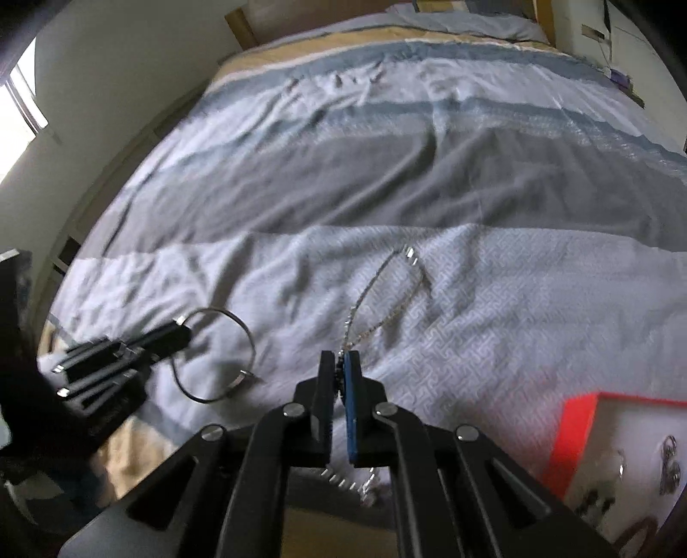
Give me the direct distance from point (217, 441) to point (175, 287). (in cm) 23 cm
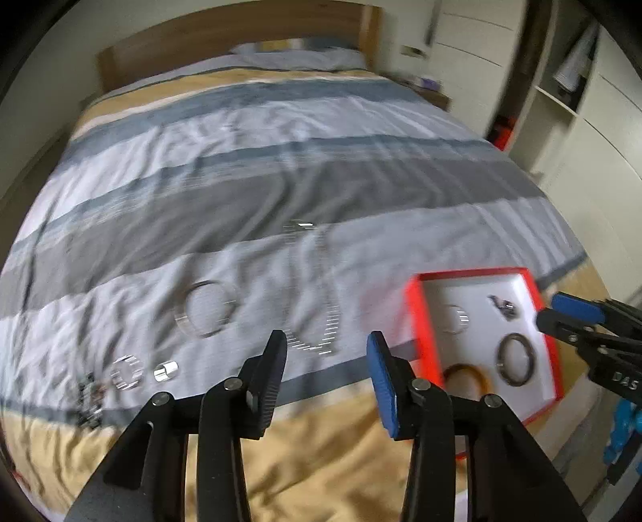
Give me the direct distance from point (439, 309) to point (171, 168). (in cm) 53 cm
